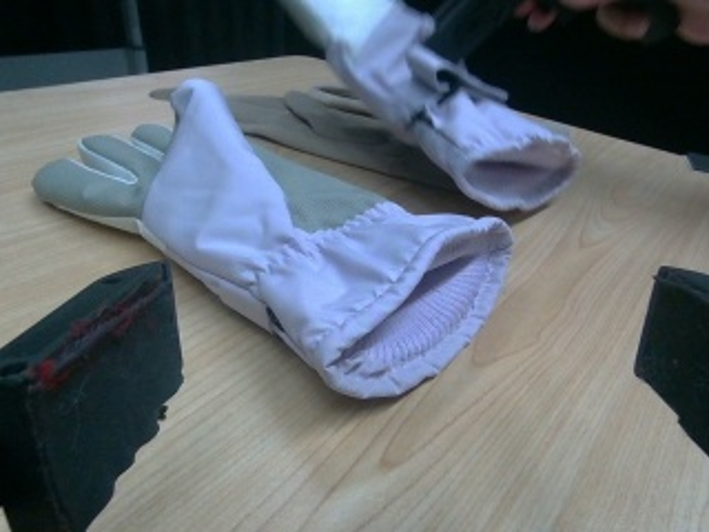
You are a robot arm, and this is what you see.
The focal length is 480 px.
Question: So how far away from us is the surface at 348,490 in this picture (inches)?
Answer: I'd estimate 5.5 inches.

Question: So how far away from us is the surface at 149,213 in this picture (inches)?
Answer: I'd estimate 8.7 inches.

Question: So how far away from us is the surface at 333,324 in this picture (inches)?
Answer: I'd estimate 5.9 inches.

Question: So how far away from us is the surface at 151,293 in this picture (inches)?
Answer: I'd estimate 3.1 inches.

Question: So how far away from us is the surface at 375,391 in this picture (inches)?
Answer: I'd estimate 6.3 inches.

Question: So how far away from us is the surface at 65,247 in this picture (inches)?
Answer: I'd estimate 9.2 inches.

